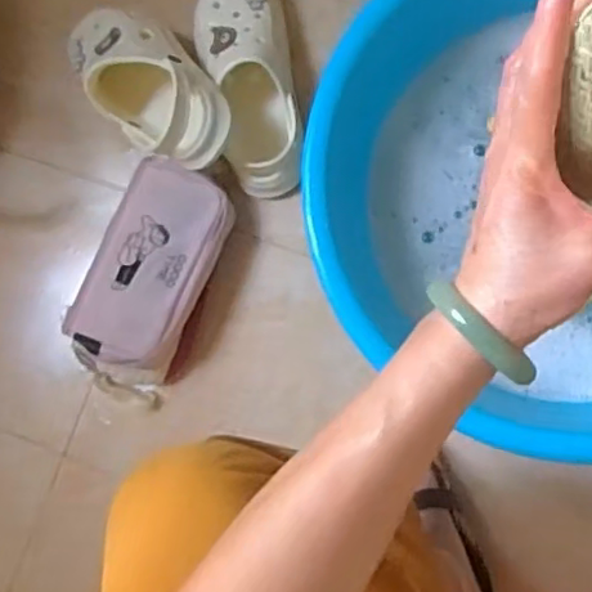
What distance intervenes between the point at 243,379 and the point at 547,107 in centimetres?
61.6

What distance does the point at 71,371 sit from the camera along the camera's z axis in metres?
0.91

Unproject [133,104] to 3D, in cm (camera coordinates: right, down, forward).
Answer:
(-17.4, -21.2, 84.7)

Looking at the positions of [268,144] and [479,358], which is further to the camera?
[268,144]

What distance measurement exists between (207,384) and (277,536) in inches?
21.58

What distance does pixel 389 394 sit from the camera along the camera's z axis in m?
0.34

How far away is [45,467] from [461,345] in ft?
2.28

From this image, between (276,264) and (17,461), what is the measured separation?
1.218 ft

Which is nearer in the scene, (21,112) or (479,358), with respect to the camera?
(479,358)

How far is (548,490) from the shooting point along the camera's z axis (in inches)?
30.91

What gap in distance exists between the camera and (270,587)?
0.33 metres

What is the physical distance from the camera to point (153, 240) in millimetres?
829

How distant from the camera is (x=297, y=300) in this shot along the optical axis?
0.86 metres

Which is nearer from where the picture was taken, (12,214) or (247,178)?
(247,178)

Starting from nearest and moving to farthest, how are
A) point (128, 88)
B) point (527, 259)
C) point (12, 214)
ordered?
point (527, 259) < point (128, 88) < point (12, 214)

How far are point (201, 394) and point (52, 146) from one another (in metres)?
0.35

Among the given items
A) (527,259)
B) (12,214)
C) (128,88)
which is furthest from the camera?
(12,214)

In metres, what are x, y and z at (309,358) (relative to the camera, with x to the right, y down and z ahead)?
(0.020, 0.067, 0.849)

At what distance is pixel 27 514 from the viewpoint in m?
0.91

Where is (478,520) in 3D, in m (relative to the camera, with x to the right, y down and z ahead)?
(0.197, 0.237, 0.800)

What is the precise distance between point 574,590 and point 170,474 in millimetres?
544

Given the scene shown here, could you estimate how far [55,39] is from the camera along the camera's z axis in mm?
936

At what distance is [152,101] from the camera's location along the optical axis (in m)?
0.85
